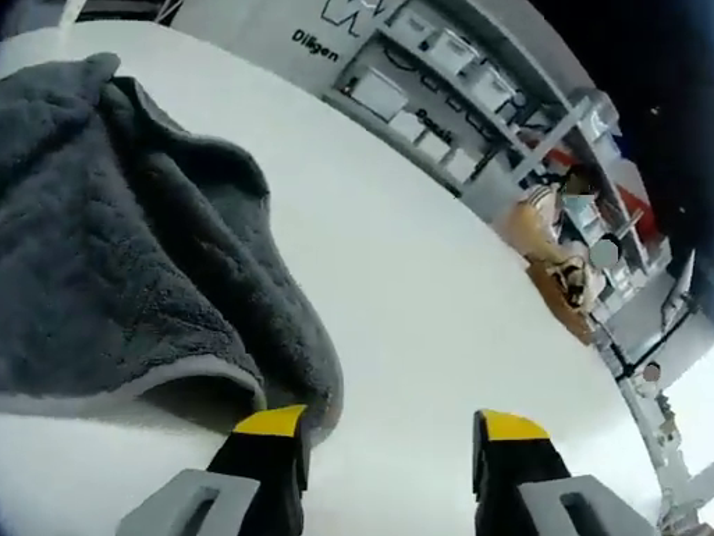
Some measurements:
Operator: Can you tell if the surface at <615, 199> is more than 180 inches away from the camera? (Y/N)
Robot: N
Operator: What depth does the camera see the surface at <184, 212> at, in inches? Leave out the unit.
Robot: 5.5
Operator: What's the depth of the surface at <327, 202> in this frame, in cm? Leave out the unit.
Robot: 31.3
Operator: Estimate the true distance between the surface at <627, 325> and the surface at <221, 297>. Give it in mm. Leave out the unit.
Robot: 5712
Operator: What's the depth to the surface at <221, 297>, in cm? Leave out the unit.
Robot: 13.5
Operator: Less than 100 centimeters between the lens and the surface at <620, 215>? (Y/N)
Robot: N
